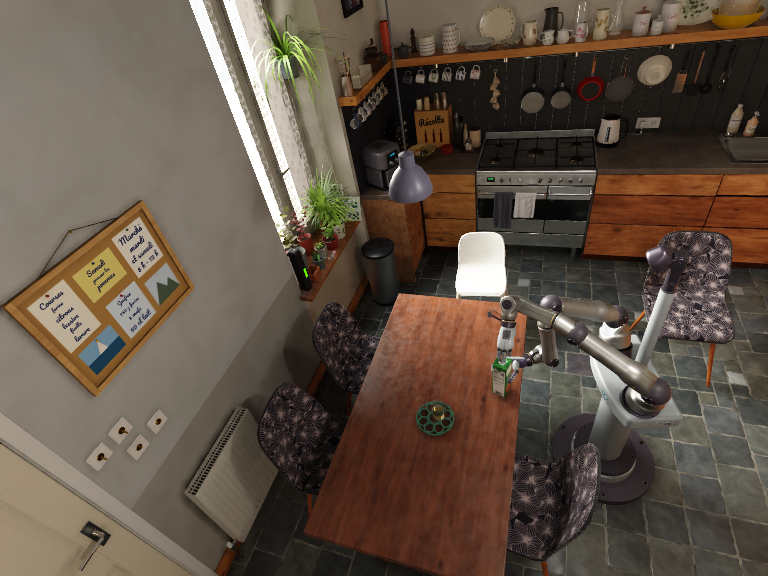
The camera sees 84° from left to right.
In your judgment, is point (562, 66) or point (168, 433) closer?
point (168, 433)

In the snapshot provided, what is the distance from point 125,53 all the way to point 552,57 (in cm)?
303.0

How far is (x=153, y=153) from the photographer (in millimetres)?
1723

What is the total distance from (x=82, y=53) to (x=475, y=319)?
6.920 ft

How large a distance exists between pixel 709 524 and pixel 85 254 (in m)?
3.100

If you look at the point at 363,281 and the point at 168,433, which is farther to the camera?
the point at 363,281

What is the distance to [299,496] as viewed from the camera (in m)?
2.645

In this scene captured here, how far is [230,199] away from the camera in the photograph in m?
2.177

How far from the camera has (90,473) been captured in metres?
1.582

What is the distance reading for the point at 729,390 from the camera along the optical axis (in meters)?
2.719

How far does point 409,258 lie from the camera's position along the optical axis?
378.5 centimetres

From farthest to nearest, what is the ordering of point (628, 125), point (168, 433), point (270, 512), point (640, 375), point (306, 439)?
point (628, 125) → point (270, 512) → point (306, 439) → point (168, 433) → point (640, 375)

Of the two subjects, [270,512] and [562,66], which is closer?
[270,512]

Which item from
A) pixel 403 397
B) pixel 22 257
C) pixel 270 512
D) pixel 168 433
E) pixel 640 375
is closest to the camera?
pixel 22 257

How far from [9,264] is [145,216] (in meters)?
0.501

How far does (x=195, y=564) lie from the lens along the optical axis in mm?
2159

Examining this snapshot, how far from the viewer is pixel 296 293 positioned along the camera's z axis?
2871 millimetres

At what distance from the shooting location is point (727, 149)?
3122mm

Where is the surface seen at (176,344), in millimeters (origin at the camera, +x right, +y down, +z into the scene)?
(-930, 253, 1920)

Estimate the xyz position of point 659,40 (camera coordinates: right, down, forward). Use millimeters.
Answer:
(1868, -1678, 2906)

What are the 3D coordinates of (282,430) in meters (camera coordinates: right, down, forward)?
(-0.521, 0.732, 2.200)

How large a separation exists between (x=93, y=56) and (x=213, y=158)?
0.628 m

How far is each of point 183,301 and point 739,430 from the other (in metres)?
3.158
